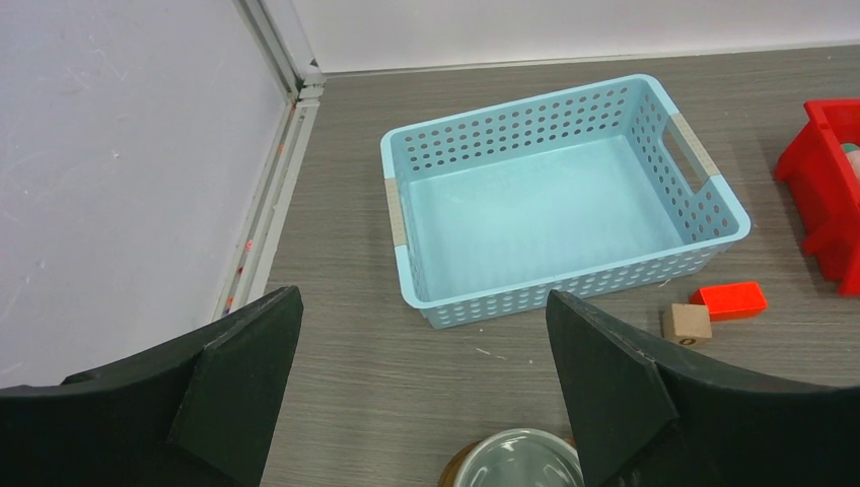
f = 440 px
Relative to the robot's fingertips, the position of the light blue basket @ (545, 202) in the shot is higher.
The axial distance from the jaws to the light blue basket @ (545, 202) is 27.0 cm.
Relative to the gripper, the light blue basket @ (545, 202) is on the right.
